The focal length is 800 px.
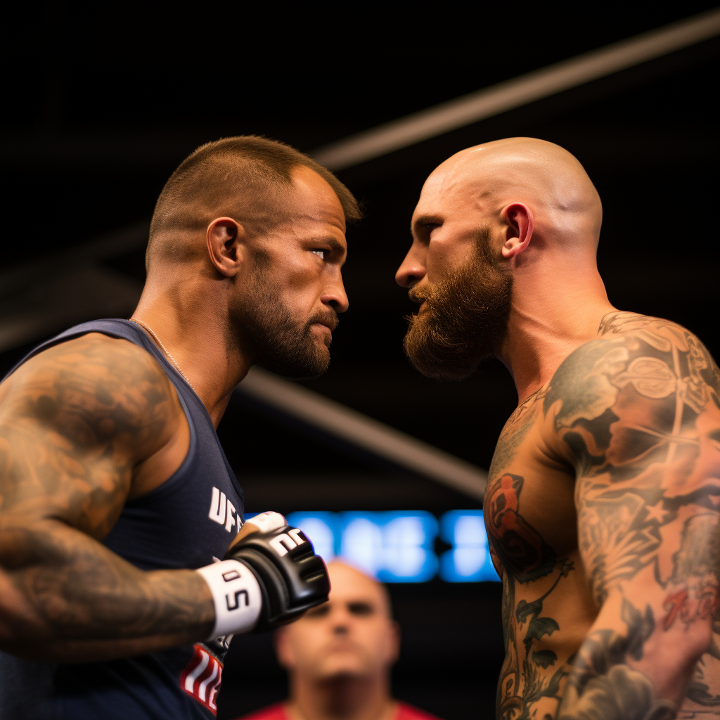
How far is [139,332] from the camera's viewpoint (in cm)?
178

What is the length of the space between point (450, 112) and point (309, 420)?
1.86m

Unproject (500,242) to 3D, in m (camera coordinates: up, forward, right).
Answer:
(0.31, 2.10, 0.37)

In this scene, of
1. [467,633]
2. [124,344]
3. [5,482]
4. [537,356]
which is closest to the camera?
[5,482]

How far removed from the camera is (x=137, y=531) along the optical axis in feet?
5.24

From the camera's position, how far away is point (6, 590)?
130cm

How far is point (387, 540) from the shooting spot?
639cm

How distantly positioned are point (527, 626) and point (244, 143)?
4.64 feet

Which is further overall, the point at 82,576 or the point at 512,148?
the point at 512,148

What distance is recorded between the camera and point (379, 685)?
3637 millimetres

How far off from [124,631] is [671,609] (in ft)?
3.09

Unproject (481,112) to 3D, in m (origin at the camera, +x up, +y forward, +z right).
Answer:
(1.18, 3.80, 0.58)

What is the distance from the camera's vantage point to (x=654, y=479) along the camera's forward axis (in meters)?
1.45

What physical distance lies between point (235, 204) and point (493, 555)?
3.58ft

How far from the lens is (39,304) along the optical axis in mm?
4254

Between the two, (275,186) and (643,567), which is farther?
(275,186)

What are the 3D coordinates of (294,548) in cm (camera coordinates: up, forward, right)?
(-41, 172, -14)

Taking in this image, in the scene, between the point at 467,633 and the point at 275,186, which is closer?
the point at 275,186

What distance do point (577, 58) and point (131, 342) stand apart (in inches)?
121

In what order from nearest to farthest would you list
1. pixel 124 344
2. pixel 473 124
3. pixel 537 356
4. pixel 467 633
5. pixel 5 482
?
pixel 5 482 < pixel 124 344 < pixel 537 356 < pixel 473 124 < pixel 467 633

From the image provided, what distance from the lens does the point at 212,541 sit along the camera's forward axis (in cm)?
172

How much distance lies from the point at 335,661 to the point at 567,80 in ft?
9.43

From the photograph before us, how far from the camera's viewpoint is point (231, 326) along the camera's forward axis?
79.6 inches
